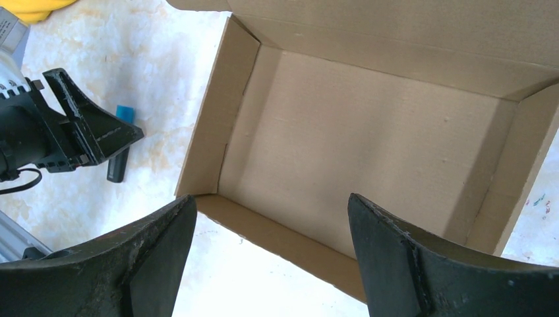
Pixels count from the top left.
### Give the lateral move that would center the gripper on the box located at (383, 99).
0.102 metres right

### What forward advance puts the fingertips level with the box located at (383, 99)?
0.135 metres

### Operator question: is the blue cap located at (124, 111) to the gripper's left in this view?
Yes

### How far past the fingertips, in the pointing direction, is the blue cap located at (124, 111)?
0.213 metres

